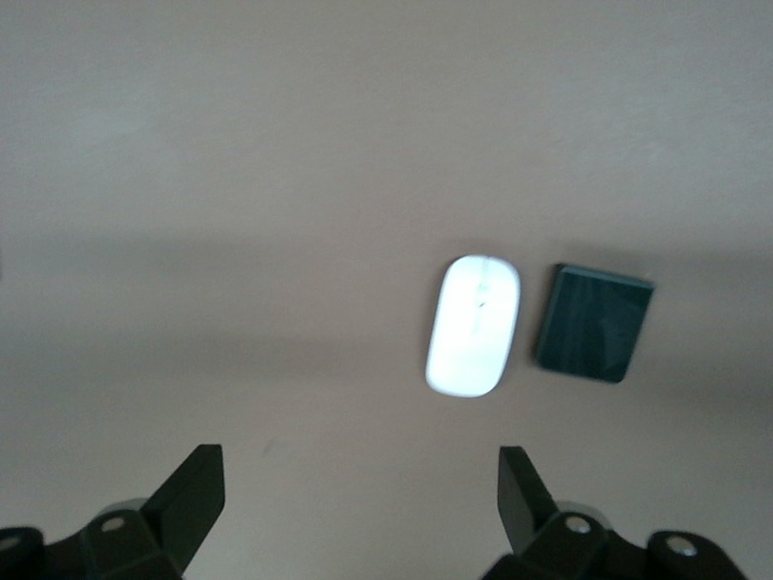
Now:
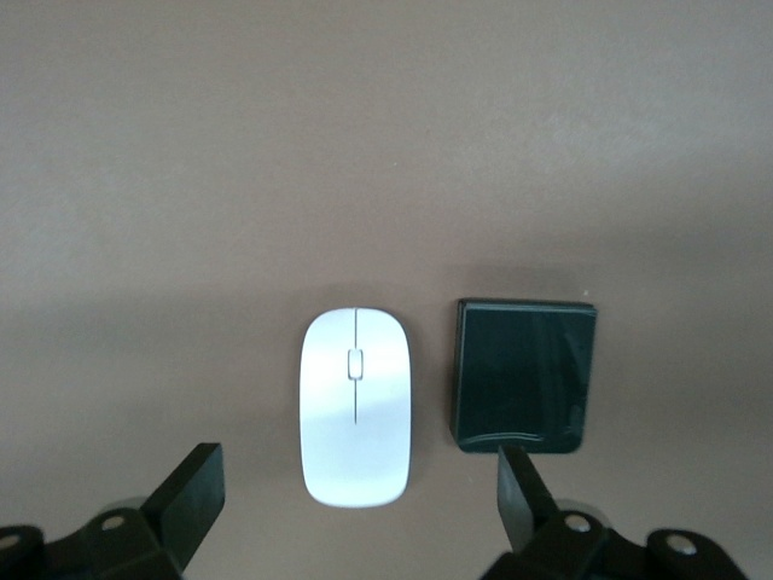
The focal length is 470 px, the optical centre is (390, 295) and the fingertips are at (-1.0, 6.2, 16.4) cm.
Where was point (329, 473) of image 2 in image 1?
[446, 367]
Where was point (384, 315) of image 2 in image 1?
[506, 265]
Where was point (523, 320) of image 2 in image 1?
[599, 286]
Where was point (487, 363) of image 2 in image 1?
[568, 311]
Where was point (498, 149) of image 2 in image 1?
[605, 161]
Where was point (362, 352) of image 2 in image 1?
[486, 288]
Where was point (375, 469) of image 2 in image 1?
[477, 370]
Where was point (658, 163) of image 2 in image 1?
[723, 188]
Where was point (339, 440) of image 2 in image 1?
[459, 345]
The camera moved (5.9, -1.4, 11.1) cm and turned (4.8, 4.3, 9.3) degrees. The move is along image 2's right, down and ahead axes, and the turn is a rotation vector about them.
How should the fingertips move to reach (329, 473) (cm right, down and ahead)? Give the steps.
Same point in image 1: (446, 367)
Lens distortion: small
Corrected for the turn = (446, 367) rotated by (-4.8, -4.3, -9.3) degrees = (425, 400)
Parallax in x = 425 - 329 = 96 px
Pixels from centre = 425 - 390 = 35 px
Depth = (focal length × move right - pixels from centre × move ahead) / parallax = (470 × 5.9 - 35 × 11.1) / 96 = (2773 - 388.5) / 96 = 2384.5 / 96 = 24.8 cm
Right of the camera = (x - centre x) × depth / focal length = (329 - 390) × 24.8 / 470 = -3.2 cm
Down from the camera = (y - centre y) × depth / focal length = (473 - 295) × 24.8 / 470 = 9.4 cm
From the fingertips = (right, down, depth) - fingertips = (-3.2, 9.4, 24.8) - (-1.0, 6.2, 16.4) = (-2.2, 3.2, 8.4) cm
If I closed now, would that point be between the fingertips? no
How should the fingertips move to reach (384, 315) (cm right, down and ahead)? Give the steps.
Same point in image 1: (506, 265)
Lens distortion: small
Corrected for the turn = (506, 265) rotated by (-4.8, -4.3, -9.3) degrees = (466, 289)
Parallax in x = 466 - 384 = 82 px
Pixels from centre = 466 - 390 = 76 px
Depth = (focal length × move right - pixels from centre × move ahead) / parallax = (470 × 5.9 - 76 × 11.1) / 82 = (2773 - 843.6) / 82 = 1929.4 / 82 = 23.5 cm
Right of the camera = (x - centre x) × depth / focal length = (384 - 390) × 23.5 / 470 = -0.3 cm
Down from the camera = (y - centre y) × depth / focal length = (315 - 295) × 23.5 / 470 = 1.0 cm
From the fingertips = (right, down, depth) - fingertips = (-0.3, 1.0, 23.5) - (-1.0, 6.2, 16.4) = (0.7, -5.2, 7.1) cm
If I closed now, would that point be between the fingertips? no
